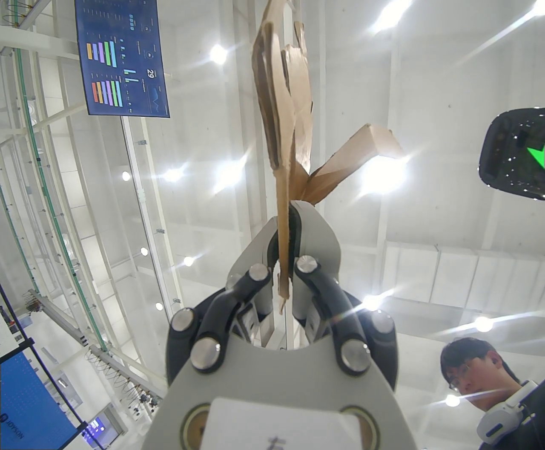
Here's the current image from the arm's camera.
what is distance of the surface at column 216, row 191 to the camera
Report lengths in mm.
About 3962 mm from the camera.
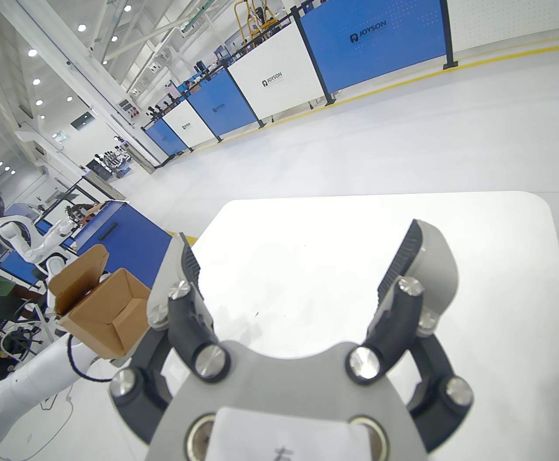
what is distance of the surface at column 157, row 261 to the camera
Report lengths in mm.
About 1474 mm from the camera.
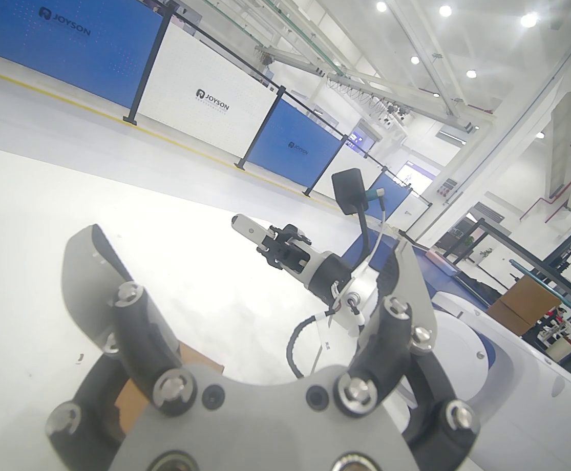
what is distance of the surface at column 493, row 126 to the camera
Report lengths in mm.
About 5700 mm from the camera.
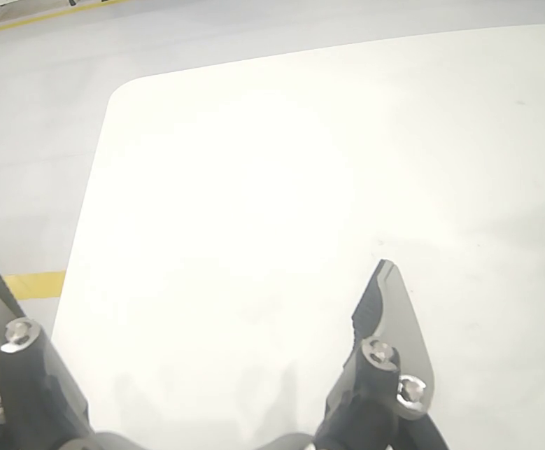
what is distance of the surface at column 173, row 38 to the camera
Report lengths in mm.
About 2105 mm from the camera.
